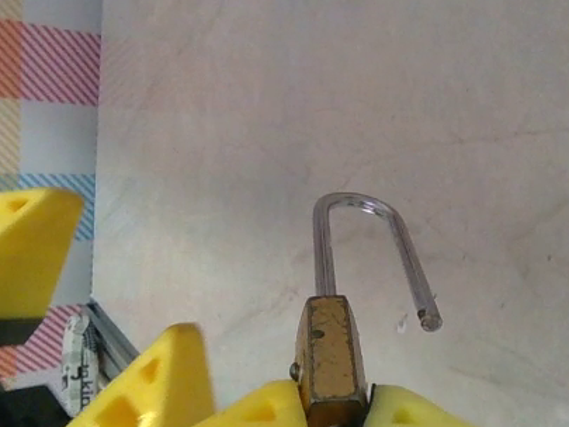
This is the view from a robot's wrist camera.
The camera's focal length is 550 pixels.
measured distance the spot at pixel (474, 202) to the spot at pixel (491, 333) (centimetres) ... 5.4
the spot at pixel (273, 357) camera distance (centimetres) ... 35.9
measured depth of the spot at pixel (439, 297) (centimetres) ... 24.3
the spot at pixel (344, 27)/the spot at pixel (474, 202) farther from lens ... spot at pixel (344, 27)
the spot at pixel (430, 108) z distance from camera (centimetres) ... 24.4
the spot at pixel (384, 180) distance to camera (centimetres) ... 26.9
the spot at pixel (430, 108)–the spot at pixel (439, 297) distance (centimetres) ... 8.5
